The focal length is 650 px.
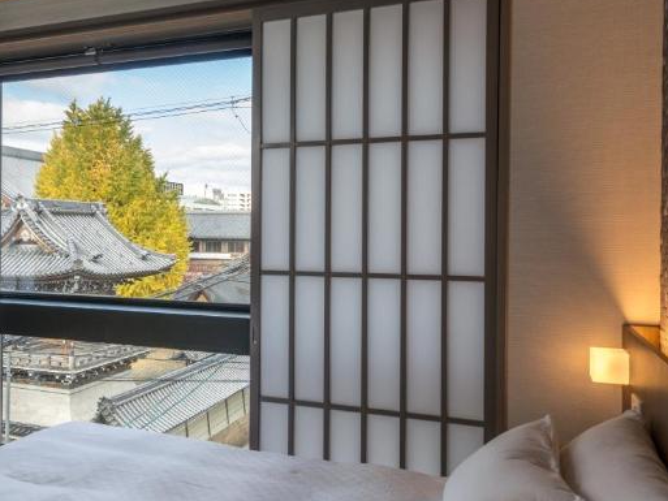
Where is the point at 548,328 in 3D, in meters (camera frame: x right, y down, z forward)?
(0.86, 0.32, 2.79)

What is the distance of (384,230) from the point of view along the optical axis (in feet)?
9.75

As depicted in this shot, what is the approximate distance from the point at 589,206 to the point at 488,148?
45cm

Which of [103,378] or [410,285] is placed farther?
[103,378]

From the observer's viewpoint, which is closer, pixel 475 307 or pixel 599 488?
pixel 599 488

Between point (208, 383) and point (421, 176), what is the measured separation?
2.26m

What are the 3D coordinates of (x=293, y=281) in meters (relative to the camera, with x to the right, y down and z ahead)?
(-0.20, 0.15, 3.06)

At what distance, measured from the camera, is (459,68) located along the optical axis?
287 cm

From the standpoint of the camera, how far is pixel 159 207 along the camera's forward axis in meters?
4.02

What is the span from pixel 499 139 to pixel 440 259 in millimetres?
558

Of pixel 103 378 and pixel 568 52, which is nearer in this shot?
pixel 568 52

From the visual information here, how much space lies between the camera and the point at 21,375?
432 centimetres

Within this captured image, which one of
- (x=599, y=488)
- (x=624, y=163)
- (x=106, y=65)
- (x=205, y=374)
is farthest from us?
(x=205, y=374)

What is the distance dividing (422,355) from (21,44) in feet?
8.84

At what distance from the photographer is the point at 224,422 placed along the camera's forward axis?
4.46 meters

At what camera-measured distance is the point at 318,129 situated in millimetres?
3033

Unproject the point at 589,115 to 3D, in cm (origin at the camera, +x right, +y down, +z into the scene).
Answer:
(99, -54, 272)

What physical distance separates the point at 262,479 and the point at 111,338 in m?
1.70

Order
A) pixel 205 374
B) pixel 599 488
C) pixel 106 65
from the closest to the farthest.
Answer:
pixel 599 488 < pixel 106 65 < pixel 205 374

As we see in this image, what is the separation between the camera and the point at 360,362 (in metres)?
2.98

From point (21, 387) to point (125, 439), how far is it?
2.28 m

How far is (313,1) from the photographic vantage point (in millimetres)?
2963

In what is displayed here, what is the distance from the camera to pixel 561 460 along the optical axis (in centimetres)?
200
